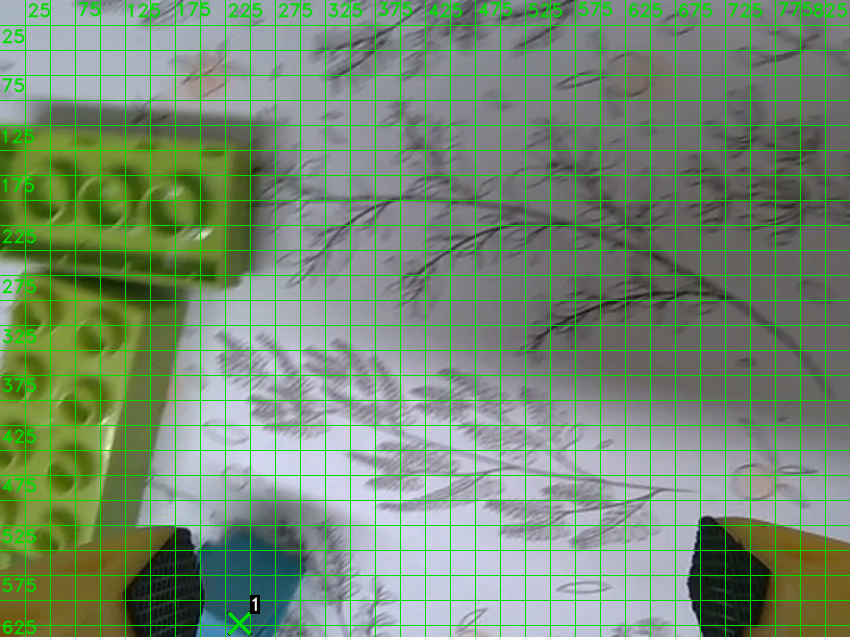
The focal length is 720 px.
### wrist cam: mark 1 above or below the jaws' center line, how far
5.1 cm down.

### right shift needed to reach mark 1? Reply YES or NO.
NO.

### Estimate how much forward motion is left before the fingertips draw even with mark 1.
Around 3.1 cm.

